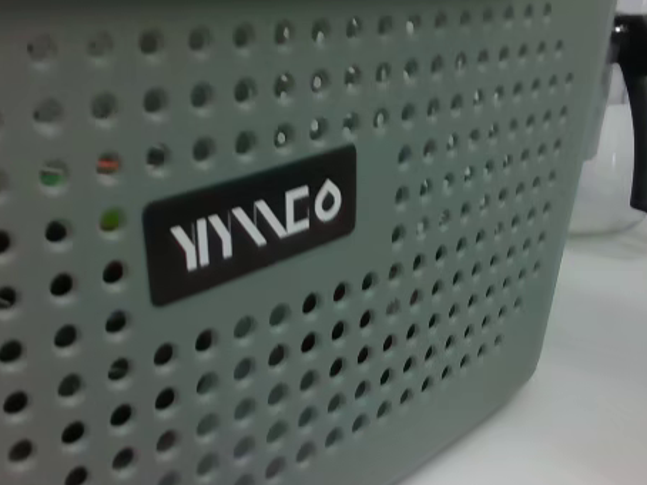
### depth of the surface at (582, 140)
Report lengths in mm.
287 mm, roughly.

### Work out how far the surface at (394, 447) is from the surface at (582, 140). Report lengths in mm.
Roughly 119 mm in a straight line.

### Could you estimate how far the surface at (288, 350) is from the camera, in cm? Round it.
About 20 cm.

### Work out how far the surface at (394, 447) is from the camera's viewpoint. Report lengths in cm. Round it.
Roughly 25 cm from the viewpoint.

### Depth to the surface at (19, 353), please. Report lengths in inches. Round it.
Close to 6 in.

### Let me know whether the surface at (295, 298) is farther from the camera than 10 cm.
Yep

